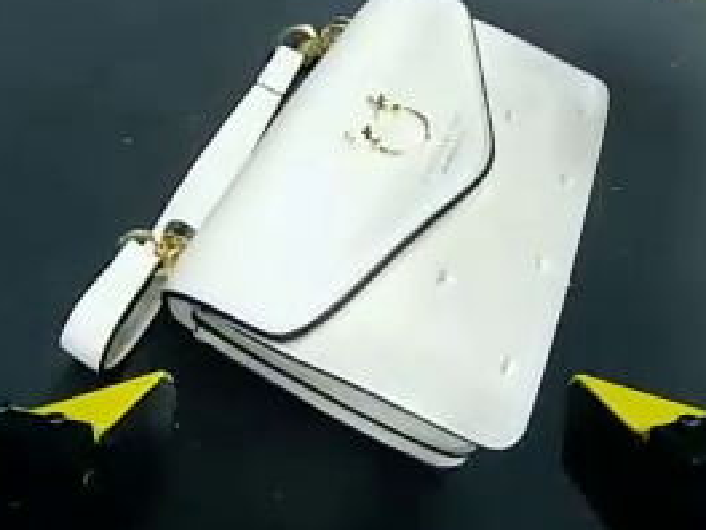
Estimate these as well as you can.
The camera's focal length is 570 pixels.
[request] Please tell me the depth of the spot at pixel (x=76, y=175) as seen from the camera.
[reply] 25.1cm.
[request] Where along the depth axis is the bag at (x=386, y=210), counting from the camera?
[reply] 21.7cm.
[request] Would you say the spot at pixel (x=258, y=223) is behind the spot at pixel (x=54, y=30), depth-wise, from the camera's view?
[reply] No.
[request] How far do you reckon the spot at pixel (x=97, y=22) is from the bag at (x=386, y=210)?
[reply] 21.6cm.
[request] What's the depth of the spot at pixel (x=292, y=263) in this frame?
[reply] 20.2cm.
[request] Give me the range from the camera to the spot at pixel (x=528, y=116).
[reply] 25.5cm.
